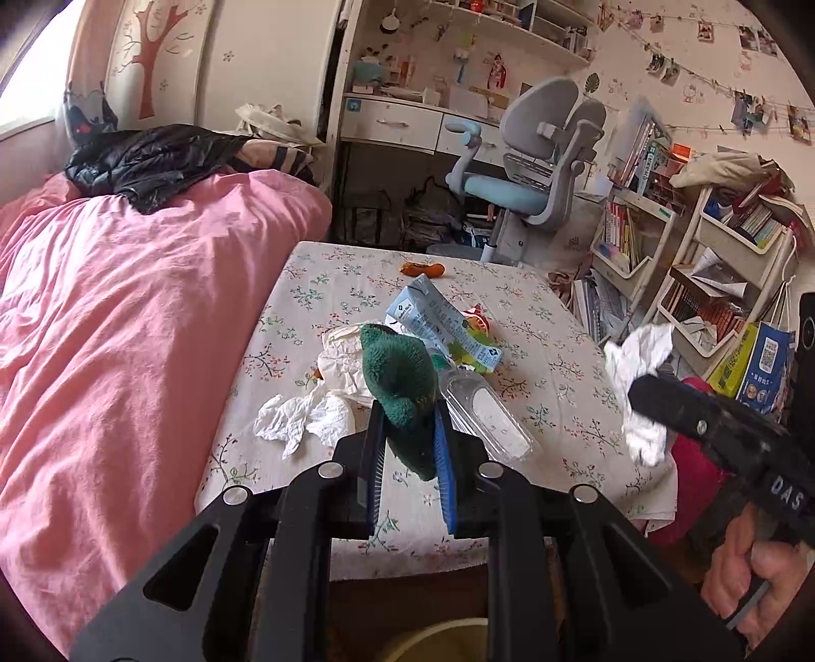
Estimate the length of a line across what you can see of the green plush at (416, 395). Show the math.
Real size ≈ 2.1 cm
Opposite edges: (382, 407), (436, 389)
Apparent size = √((436 - 382)² + (407 - 389)²) = 57 px
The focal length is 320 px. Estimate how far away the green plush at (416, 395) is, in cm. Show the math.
Distance = focal length · real size / apparent size = 320 · 2.1 / 57 = 11.8 cm
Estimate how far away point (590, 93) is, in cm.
110.4
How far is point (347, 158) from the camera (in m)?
1.576
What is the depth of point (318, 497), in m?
0.068
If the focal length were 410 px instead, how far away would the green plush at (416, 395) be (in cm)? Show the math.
Distance = focal length · real size / apparent size = 410 · 2.1 / 57 = 15.1 cm
